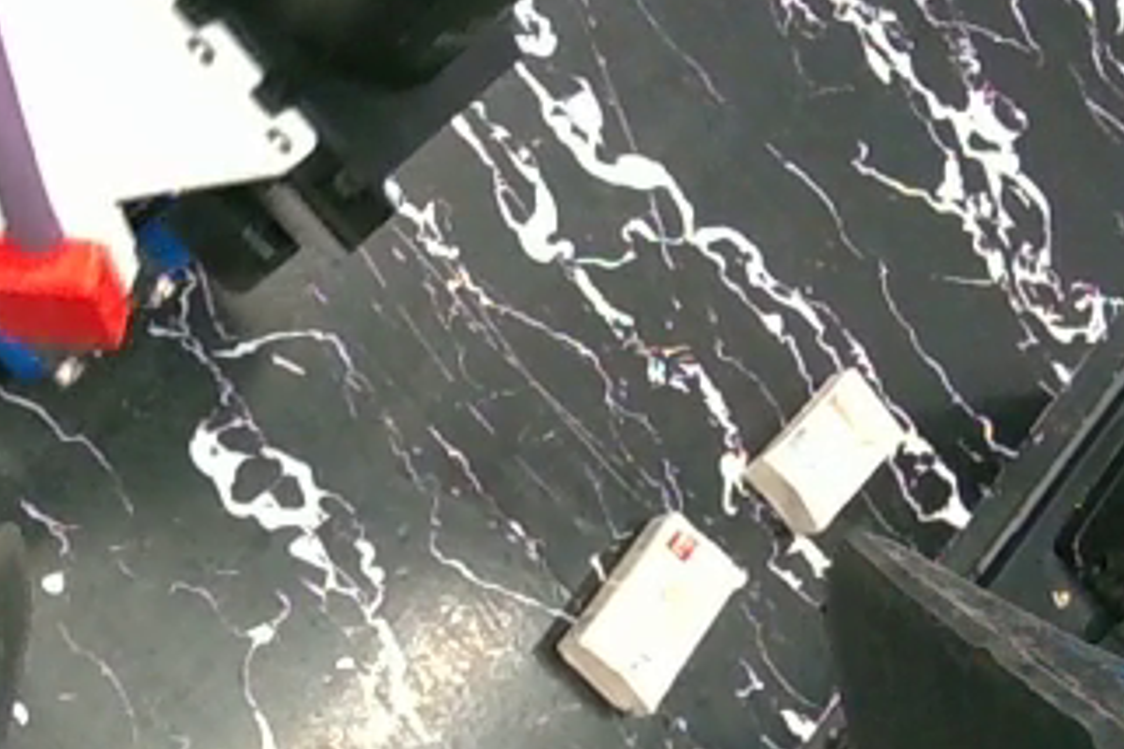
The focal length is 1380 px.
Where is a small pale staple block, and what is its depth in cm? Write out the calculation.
Pixel: (674, 579)
Endpoints: (595, 692), (709, 540)
Apparent span = √((709 - 595)² + (692 - 540)²) = 190 px
True span ≈ 5.8 cm
Distance from the camera = focal length · true span / apparent span = 1380 · 5.8 / 190 = 42.1 cm
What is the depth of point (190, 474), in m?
0.382
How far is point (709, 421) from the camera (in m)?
0.455
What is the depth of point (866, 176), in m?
0.511
